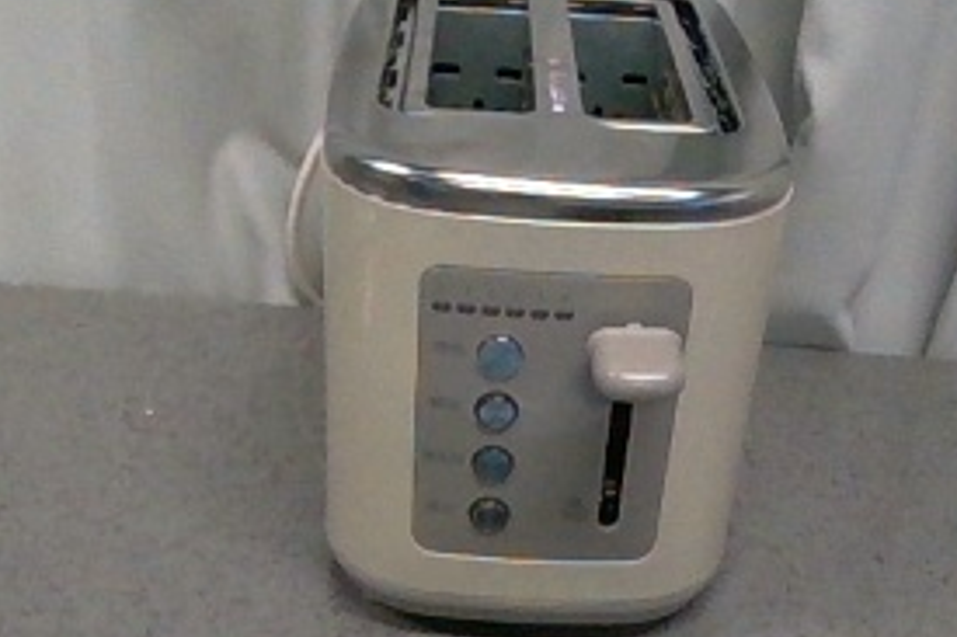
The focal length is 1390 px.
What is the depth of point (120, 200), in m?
0.706
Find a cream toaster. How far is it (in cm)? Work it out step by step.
Location: (551, 175)
Edges: (325, 294), (767, 294)
Size in the image = 767 - 325 = 442 px
True size ≈ 14.3 cm
Depth = focal length · true size / size in the image = 1390 · 14.3 / 442 = 45.0 cm
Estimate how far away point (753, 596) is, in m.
0.552
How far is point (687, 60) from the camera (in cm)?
51.3
